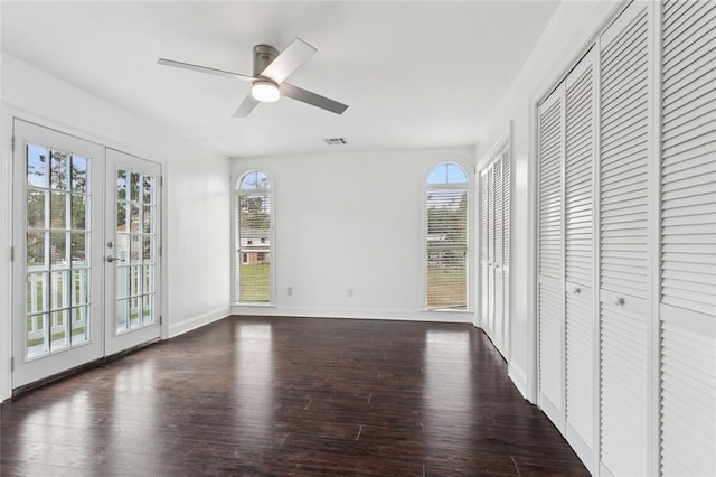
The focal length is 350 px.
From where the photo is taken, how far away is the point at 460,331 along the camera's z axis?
15.1 feet

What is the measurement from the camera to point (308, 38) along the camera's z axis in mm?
2332

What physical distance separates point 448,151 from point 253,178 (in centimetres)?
313

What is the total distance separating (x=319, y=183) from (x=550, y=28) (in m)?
3.82

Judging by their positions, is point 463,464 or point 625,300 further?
point 463,464

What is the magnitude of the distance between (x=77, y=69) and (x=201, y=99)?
0.92m

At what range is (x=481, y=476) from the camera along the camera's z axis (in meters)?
1.77

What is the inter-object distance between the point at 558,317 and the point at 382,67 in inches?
85.6

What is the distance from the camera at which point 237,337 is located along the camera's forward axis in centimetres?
434

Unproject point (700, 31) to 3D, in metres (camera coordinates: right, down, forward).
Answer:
(1.04, -0.63, 1.06)

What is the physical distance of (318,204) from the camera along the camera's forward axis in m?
5.51

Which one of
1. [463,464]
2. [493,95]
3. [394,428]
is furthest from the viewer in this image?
[493,95]

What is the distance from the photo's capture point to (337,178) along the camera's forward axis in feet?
17.9

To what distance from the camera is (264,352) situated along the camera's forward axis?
376 centimetres

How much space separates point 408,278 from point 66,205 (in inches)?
161

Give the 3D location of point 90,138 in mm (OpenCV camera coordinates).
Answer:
(-2516, -940, 3273)

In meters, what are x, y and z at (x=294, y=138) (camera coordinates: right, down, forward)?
(-0.84, -1.33, 4.62)

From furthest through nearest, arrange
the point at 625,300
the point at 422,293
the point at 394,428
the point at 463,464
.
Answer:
the point at 422,293 > the point at 394,428 > the point at 463,464 > the point at 625,300

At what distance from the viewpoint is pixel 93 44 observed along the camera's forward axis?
2.39 m

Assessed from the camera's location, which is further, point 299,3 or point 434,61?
point 434,61

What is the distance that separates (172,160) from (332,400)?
354cm

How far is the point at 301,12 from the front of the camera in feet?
6.73

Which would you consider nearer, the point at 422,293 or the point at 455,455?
the point at 455,455
